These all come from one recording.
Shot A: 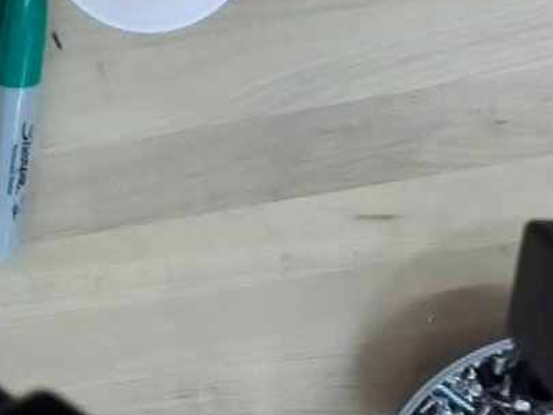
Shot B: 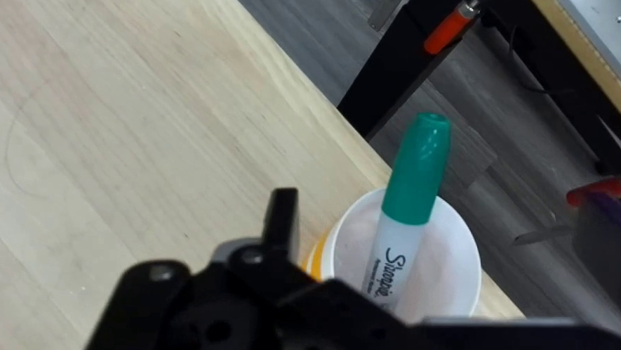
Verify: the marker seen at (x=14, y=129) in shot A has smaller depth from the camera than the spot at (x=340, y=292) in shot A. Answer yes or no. yes
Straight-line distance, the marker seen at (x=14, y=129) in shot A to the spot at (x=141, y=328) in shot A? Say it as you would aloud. five inches
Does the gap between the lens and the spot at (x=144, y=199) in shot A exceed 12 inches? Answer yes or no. yes
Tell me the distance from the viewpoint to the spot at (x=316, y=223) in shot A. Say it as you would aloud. nineteen inches
